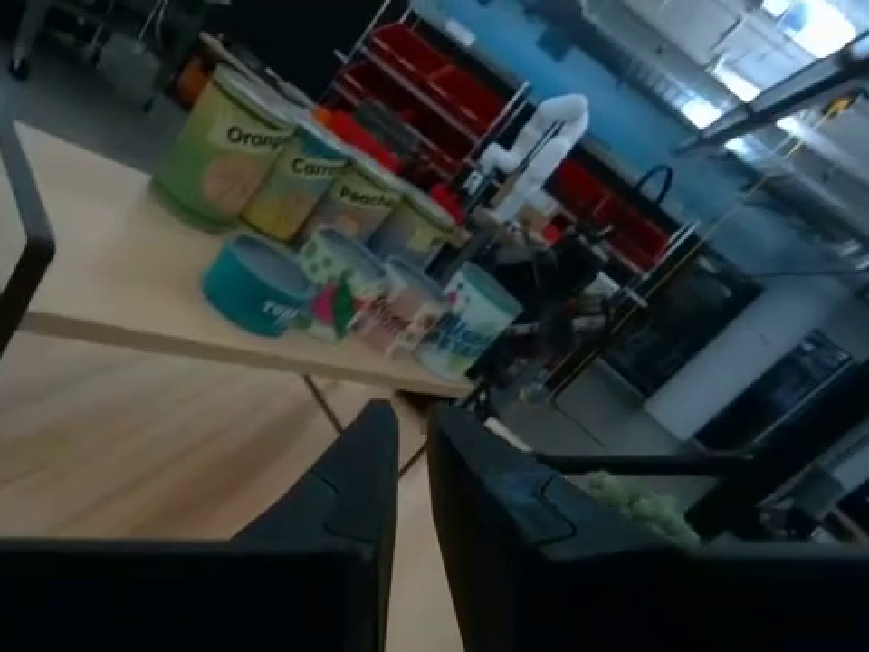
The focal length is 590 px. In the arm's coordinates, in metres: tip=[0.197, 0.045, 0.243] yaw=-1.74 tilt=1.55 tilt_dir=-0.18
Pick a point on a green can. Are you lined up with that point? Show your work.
Green can: at (239, 127)
Where the gripper would land if lowered straight down: below the picture
Offset right in the picture: about -0.102 m
Offset up in the picture: about 0.317 m
Picture right, in the arm's axes = (cos(yaw), sin(yaw)) = (cos(-1.74), sin(-1.74)) = (-0.168, -0.986)
Picture up, in the arm's axes = (-sin(yaw), cos(yaw)) = (0.986, -0.168)
Move = offset right * picture right + offset up * picture up = -0.102 * (-0.168, -0.986) + 0.317 * (0.986, -0.168) = (0.330, 0.047) m
Target = tip + move = (0.197, 0.045) + (0.330, 0.047) = (0.527, 0.092) m
Length of the move = sqrt(0.330^2 + 0.047^2) = 0.333 m
Lined up (within 0.02 m)? 0.333 >= 0.02, so no
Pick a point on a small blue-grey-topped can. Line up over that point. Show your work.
Small blue-grey-topped can: at (256, 287)
Where the gripper would land if lowered straight down: below the picture
Offset right in the picture: about -0.033 m
Offset up in the picture: about 0.232 m
Picture right, in the arm's axes = (cos(yaw), sin(yaw)) = (cos(-1.74), sin(-1.74)) = (-0.168, -0.986)
Picture up, in the arm's axes = (-sin(yaw), cos(yaw)) = (0.986, -0.168)
Move = offset right * picture right + offset up * picture up = -0.033 * (-0.168, -0.986) + 0.232 * (0.986, -0.168) = (0.234, -0.006) m
Target = tip + move = (0.197, 0.045) + (0.234, -0.006) = (0.431, 0.039) m
Length of the move = sqrt(0.234^2 + (-0.006)^2) = 0.234 m
Lined up before the move (within 0.02 m)? 0.234 >= 0.02, so no
